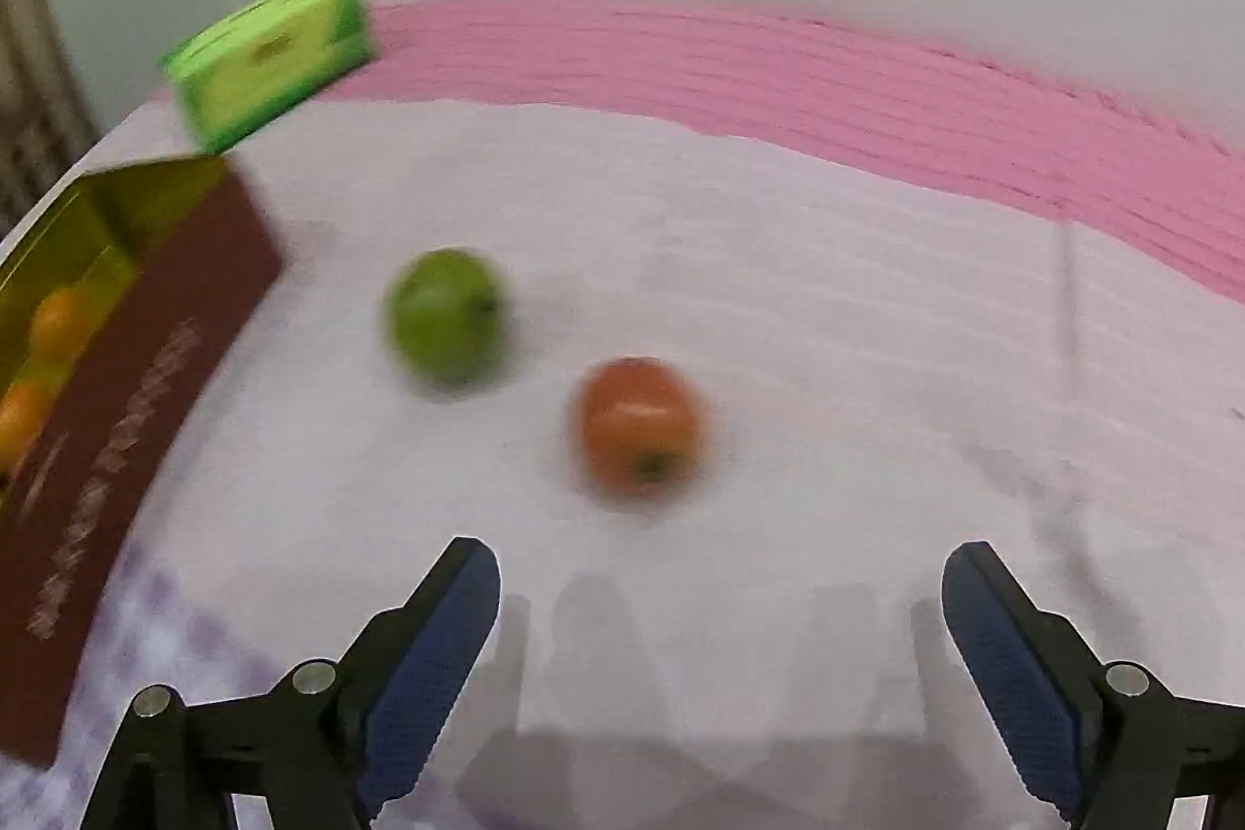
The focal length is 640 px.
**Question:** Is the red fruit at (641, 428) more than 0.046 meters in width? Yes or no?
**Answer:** No.

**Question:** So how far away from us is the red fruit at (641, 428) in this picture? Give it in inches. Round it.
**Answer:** Depth: 6 inches.

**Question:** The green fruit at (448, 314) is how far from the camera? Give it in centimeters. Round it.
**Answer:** I'd estimate 16 centimeters.

